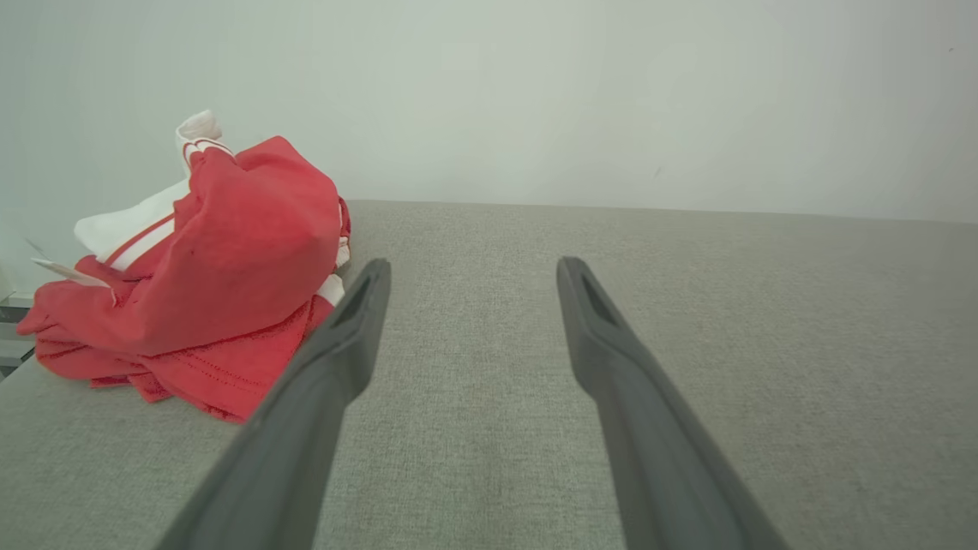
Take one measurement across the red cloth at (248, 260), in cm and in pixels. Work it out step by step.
Physical size ~ 18.6 cm
Edge pixels: (106, 385), (334, 185)
Size in the image = sqrt((334 - 106)**2 + (385 - 185)**2) = 303 px
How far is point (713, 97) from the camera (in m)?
0.567
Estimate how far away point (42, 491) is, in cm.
18.8
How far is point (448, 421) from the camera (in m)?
0.222
